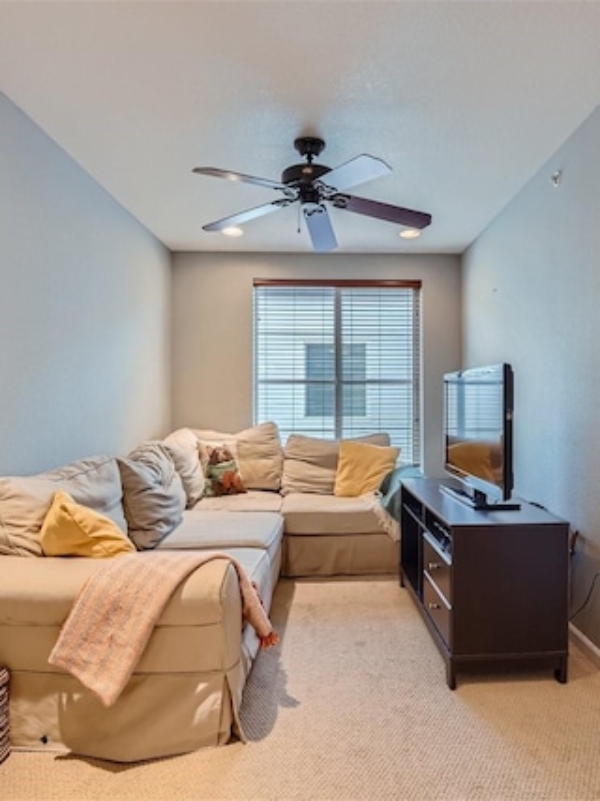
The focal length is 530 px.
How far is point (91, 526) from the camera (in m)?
1.915
